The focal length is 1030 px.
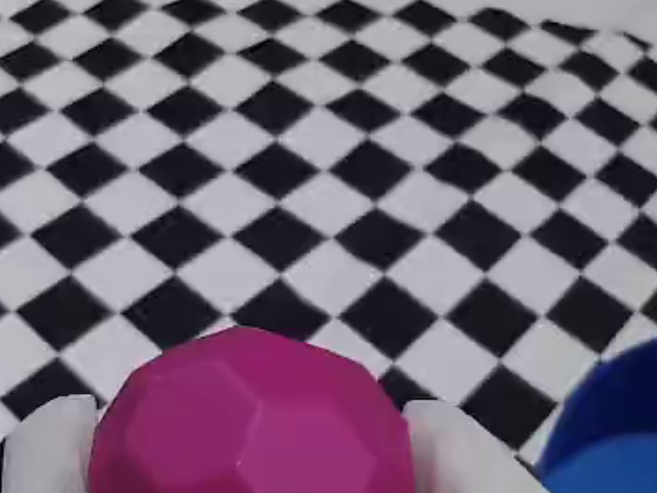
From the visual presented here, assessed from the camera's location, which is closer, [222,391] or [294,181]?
[222,391]

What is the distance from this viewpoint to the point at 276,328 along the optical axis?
0.863 feet

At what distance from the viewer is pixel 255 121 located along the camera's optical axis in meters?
0.319

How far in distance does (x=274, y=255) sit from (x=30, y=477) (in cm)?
17.9

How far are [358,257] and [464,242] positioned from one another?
3.1cm

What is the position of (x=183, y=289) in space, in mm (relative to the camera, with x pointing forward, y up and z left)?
(269, -11, 38)

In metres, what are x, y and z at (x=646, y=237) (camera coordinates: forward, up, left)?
(0.298, 0.003, -0.097)

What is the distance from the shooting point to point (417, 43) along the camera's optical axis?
355mm

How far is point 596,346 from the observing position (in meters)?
0.267

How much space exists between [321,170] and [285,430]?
0.681 ft

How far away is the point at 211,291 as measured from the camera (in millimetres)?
269

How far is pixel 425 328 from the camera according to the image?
0.267 metres

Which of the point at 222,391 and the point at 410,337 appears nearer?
the point at 222,391

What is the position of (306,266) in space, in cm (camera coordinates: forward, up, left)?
(27.8, -0.6, 0.6)

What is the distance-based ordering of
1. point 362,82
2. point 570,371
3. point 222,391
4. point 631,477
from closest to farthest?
point 222,391, point 631,477, point 570,371, point 362,82

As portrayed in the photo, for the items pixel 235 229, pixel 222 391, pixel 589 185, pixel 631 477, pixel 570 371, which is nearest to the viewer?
pixel 222 391

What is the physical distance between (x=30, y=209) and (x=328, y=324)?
0.093 m

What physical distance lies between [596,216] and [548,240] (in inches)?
0.85

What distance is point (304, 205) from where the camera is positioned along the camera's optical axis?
0.295m

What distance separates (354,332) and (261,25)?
0.456 feet

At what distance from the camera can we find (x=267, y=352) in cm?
11.2

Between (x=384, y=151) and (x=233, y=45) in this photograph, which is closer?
(x=384, y=151)

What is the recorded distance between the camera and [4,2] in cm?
35.9
